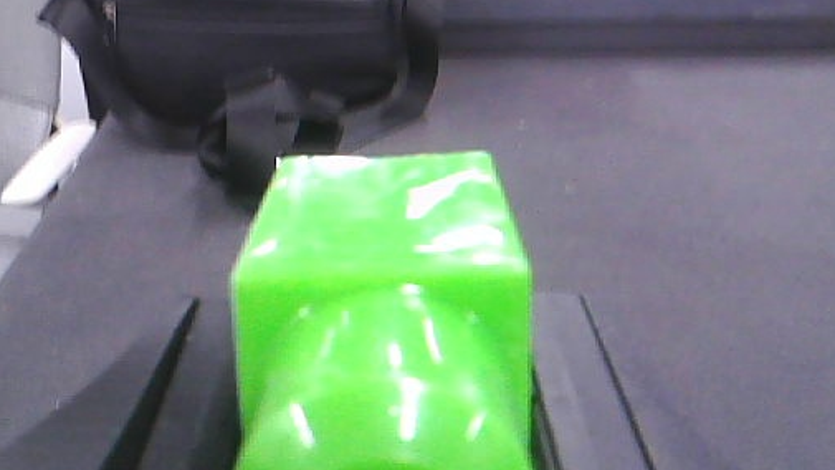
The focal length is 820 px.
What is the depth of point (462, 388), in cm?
7.9
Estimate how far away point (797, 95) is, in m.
0.81
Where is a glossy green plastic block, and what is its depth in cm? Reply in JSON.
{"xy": [381, 280], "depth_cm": 8.9}
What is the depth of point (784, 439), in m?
0.44
